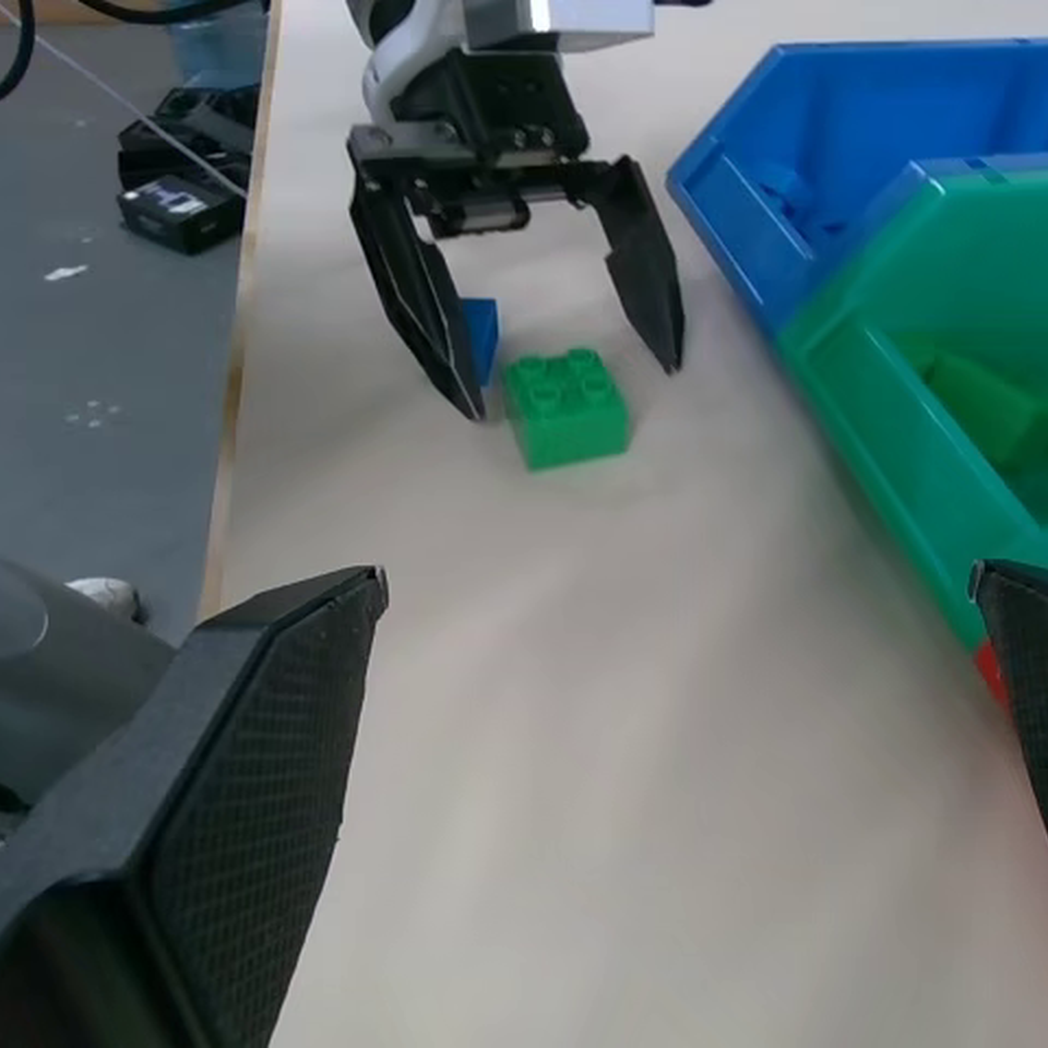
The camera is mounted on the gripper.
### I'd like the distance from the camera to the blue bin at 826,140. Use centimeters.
around 33.7 centimeters

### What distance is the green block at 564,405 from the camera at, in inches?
around 10.2 inches

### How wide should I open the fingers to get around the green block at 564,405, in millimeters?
around 34 millimeters

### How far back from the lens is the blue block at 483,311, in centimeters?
around 28.2 centimeters

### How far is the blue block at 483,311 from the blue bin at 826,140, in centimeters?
around 15.8 centimeters

